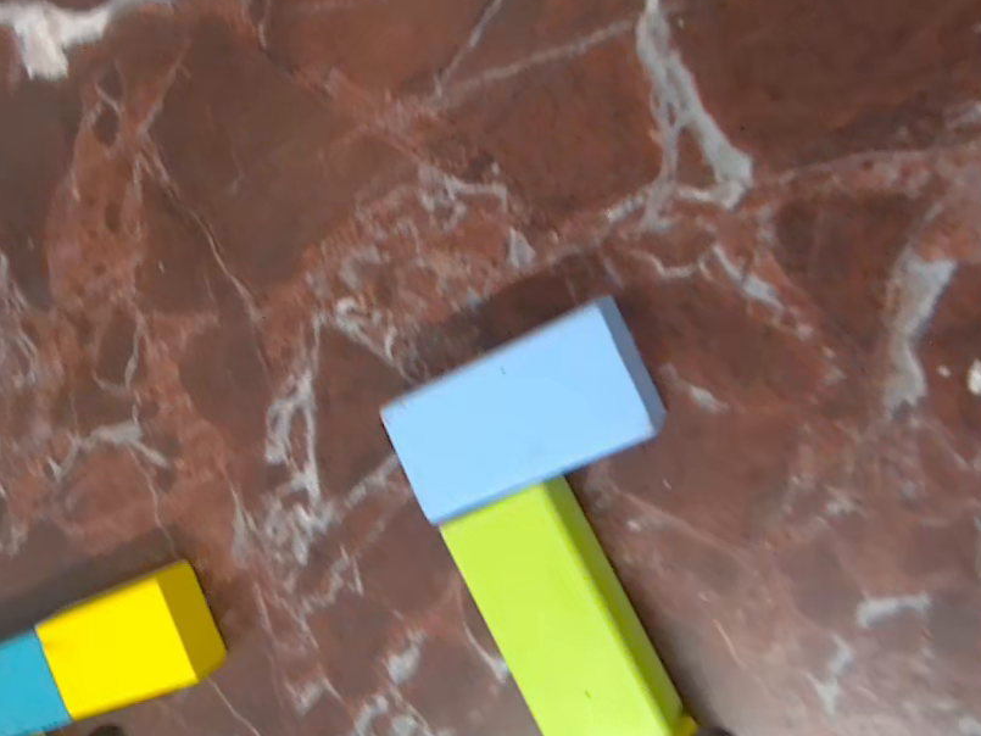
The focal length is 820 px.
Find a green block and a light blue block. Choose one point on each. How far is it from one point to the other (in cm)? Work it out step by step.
Green block: pixel (538, 574), depth ≈ 19.1 cm
Light blue block: pixel (553, 401), depth ≈ 18.3 cm
Gap in the image plane ≈ 3.8 cm
Depth gap = 19.1 - 18.3 = 0.8 cm
Total distance = √(gap in the image plane² + depth gap²) = √(3.8² + 0.8²) = 3.9 cm
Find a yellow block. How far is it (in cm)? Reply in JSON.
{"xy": [131, 645], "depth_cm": 25.3}
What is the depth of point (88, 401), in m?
0.27
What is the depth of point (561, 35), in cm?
18.7
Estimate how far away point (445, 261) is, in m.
0.21
